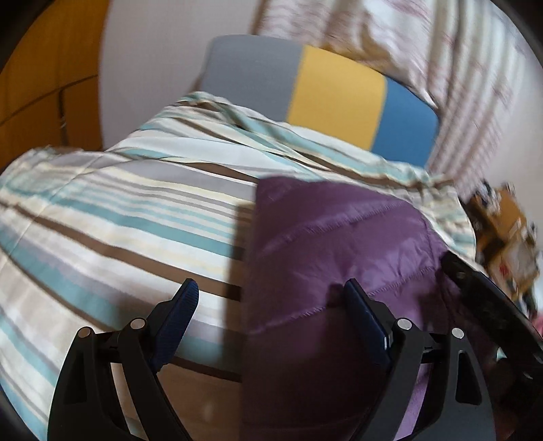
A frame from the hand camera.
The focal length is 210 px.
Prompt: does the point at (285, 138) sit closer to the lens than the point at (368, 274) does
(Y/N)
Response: N

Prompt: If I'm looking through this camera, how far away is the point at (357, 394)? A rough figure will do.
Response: 70 millimeters

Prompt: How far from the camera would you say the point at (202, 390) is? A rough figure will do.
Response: 124 millimeters

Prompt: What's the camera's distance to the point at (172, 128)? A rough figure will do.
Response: 465 millimeters

